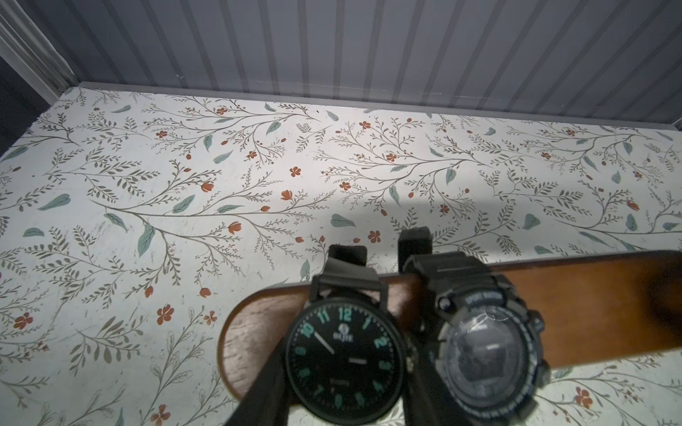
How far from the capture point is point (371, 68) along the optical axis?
403 mm

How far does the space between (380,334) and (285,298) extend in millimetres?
46

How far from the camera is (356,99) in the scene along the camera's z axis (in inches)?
17.54

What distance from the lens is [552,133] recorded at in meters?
0.419

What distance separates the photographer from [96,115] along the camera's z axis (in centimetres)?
36.9

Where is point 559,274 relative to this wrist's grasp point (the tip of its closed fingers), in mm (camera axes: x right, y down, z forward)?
(105, -23, 19)

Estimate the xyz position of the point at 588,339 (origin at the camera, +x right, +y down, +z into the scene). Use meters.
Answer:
(0.115, 0.055, 0.110)

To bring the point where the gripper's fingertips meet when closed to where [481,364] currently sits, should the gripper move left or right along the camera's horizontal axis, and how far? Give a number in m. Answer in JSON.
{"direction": "right", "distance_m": 0.051}

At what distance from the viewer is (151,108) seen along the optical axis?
15.15 inches

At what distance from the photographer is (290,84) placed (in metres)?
0.426

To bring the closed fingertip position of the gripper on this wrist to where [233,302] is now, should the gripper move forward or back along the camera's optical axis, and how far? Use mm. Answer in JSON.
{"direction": "forward", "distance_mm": 151}

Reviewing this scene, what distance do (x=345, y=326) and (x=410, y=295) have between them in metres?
0.044

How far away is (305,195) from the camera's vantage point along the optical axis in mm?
319

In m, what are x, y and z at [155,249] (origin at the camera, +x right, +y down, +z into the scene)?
(-0.210, 0.039, 0.270)

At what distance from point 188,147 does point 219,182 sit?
8.2cm

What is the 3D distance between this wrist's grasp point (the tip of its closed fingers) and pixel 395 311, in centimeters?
2.6

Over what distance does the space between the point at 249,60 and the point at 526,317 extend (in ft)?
1.521

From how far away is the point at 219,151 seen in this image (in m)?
0.346

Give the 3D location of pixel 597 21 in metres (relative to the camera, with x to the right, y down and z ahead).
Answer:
(0.376, -0.263, 0.350)

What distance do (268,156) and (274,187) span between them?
55 mm

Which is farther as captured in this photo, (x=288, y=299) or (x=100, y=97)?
(x=100, y=97)

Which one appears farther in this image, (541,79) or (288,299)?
(541,79)

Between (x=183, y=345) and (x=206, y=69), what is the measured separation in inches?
15.74

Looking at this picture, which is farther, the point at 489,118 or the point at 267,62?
the point at 489,118

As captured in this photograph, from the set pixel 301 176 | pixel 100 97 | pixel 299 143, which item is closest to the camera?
pixel 301 176

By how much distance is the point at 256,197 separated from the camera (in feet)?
1.023

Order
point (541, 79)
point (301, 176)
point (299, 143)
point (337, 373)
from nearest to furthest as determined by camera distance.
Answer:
point (337, 373) → point (301, 176) → point (299, 143) → point (541, 79)
